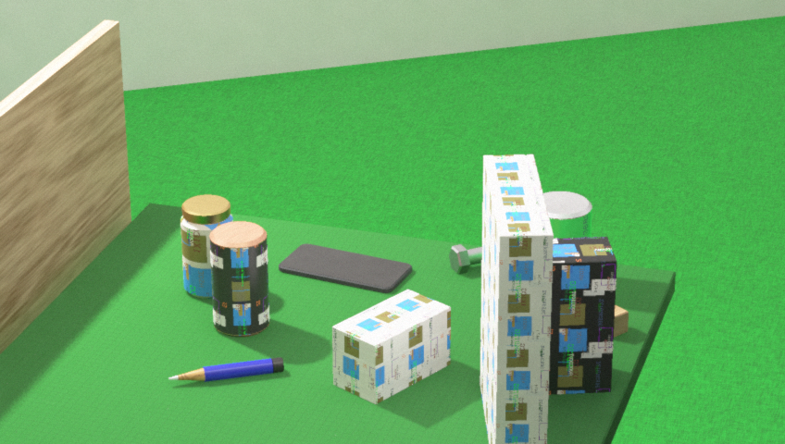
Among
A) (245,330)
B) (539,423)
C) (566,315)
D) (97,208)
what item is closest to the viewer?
(539,423)

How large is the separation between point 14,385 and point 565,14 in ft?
9.807

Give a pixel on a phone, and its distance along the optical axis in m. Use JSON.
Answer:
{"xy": [345, 268], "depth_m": 2.607}

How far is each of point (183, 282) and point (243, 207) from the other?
1741 millimetres

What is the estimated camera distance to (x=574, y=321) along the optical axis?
2.303 metres

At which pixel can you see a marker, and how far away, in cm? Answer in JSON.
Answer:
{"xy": [234, 370], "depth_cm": 236.7}

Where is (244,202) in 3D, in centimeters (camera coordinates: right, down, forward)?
(-30.2, -4.1, 432.9)

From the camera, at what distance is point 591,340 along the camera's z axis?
2315 mm

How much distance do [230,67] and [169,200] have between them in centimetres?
68.8

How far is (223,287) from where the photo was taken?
7.996 feet

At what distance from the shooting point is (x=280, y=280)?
102.21 inches

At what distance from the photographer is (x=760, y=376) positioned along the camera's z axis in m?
3.667

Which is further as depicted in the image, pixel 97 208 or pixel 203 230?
pixel 97 208

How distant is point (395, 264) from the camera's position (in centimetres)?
261.8

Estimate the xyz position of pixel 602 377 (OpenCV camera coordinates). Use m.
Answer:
(0.231, 0.172, 2.336)

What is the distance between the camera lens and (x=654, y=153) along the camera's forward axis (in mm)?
4549

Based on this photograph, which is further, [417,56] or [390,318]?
[417,56]

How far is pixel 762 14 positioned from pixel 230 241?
315.3 cm

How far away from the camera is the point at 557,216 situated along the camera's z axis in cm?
250.7
